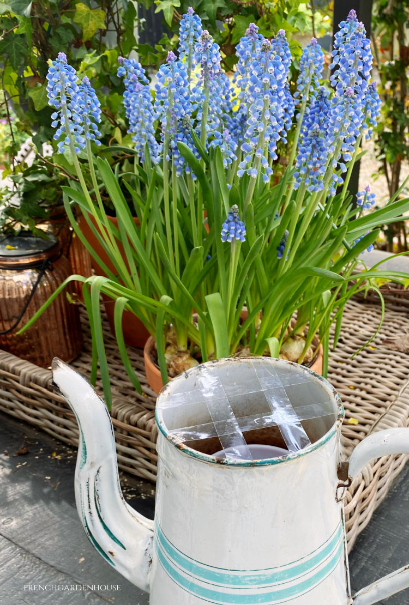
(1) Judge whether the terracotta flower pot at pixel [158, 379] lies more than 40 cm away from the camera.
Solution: yes
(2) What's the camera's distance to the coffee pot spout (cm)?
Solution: 53.0 cm
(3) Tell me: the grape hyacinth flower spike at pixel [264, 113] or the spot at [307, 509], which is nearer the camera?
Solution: the spot at [307, 509]
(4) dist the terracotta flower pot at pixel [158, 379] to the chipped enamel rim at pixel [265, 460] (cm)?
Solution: 32.1 cm
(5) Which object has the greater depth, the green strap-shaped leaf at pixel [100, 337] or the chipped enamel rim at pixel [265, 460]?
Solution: the green strap-shaped leaf
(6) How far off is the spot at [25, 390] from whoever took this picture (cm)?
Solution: 81.5 cm
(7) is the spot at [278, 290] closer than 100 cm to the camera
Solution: yes
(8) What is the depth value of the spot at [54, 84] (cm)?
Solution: 68.2 cm
